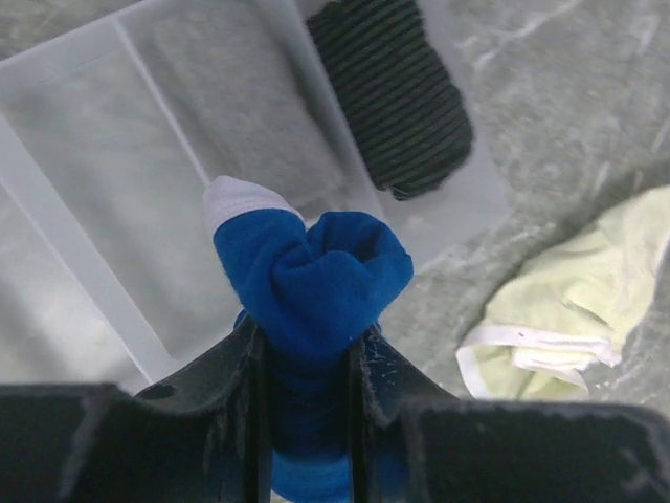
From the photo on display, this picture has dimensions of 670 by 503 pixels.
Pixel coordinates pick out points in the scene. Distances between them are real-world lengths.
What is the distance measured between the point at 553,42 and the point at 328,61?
18.7 cm

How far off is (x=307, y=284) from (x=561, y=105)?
0.302m

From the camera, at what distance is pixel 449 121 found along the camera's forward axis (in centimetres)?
22.7

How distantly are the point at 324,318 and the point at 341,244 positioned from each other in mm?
24

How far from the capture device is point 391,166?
0.233 meters

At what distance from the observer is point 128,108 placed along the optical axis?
239mm

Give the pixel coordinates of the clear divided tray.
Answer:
(50, 210)

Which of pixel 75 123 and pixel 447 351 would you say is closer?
pixel 75 123

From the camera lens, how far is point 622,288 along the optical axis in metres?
0.347

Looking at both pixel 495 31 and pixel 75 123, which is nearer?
pixel 75 123

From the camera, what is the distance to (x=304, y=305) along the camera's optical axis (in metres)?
0.105

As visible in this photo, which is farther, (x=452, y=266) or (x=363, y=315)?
(x=452, y=266)

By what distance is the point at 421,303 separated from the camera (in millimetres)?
330

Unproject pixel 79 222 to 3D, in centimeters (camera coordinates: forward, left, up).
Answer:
(24.4, 13.9, 1.6)

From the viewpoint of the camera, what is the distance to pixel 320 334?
105 millimetres

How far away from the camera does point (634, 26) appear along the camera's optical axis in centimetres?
33.0

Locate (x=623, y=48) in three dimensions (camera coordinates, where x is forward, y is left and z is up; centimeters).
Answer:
(33.2, -21.3, 15.0)

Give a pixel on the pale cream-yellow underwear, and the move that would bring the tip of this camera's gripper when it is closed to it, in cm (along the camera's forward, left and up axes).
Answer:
(578,288), offset (18.6, -18.8, -0.9)

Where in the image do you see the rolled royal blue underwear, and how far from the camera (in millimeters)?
(316,284), 105 millimeters

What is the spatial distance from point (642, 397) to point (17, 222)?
539 mm
